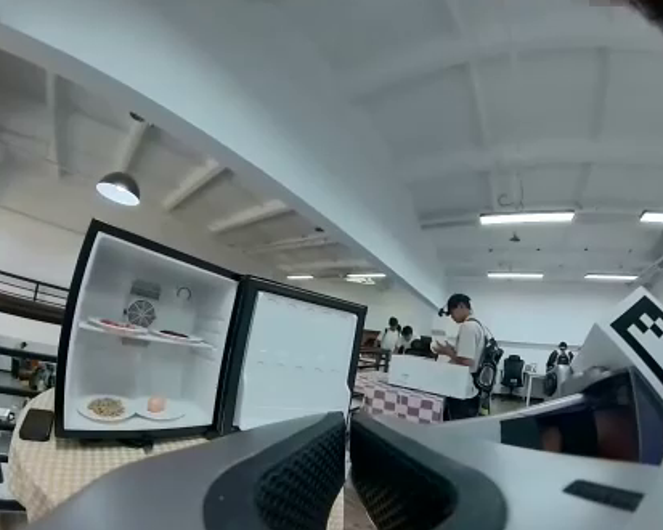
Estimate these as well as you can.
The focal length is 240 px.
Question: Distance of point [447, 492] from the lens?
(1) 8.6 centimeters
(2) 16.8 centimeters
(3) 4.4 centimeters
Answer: (3) 4.4 centimeters

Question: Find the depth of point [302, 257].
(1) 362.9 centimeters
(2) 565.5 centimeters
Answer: (2) 565.5 centimeters

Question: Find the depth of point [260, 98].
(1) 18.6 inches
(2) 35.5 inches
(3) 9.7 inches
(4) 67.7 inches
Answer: (4) 67.7 inches

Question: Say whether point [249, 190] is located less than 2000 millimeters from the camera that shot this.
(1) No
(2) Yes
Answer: (1) No

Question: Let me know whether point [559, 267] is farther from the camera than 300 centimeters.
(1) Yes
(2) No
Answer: (1) Yes

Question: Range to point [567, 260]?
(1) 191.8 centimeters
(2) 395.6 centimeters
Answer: (2) 395.6 centimeters

